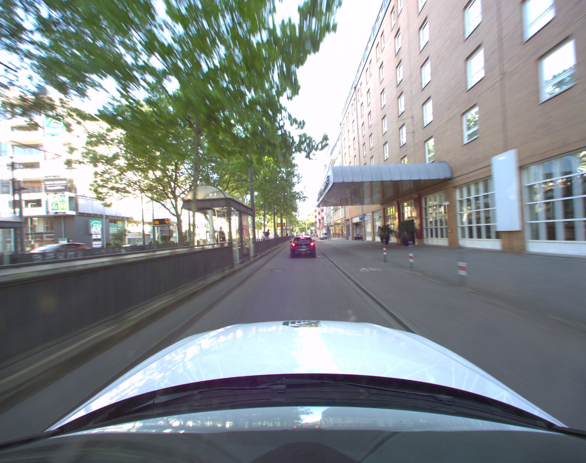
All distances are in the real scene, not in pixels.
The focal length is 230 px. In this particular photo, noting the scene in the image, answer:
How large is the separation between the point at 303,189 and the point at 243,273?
40.6 ft

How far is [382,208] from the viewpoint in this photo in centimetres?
2574

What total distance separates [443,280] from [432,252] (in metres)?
7.38

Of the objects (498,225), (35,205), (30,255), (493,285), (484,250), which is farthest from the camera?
(35,205)

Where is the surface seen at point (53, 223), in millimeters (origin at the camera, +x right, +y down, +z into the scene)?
(-41322, -1338, 41129)

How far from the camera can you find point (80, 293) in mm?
2761

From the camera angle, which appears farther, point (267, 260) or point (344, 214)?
point (344, 214)

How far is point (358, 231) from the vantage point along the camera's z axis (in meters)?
41.3

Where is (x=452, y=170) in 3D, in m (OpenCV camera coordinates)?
(9.85, -3.68, 14.03)

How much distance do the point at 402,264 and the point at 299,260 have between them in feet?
21.0

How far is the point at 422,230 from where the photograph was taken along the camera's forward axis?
17.8 meters

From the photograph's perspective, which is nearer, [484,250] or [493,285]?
[493,285]

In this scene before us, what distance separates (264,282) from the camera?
7761 mm

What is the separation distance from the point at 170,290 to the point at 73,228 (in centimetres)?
5102

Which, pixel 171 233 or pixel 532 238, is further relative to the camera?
pixel 171 233

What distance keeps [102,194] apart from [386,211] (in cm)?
3072

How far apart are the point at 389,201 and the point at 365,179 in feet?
36.1

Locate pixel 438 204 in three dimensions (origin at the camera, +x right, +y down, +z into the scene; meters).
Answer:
(10.22, -1.84, 15.92)

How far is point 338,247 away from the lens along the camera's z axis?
902 inches

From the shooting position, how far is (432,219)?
57.3ft

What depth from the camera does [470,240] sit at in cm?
1314

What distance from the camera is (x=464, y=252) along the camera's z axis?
1189 centimetres

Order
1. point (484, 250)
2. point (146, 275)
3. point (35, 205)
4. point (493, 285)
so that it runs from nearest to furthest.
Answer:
point (146, 275) < point (493, 285) < point (484, 250) < point (35, 205)
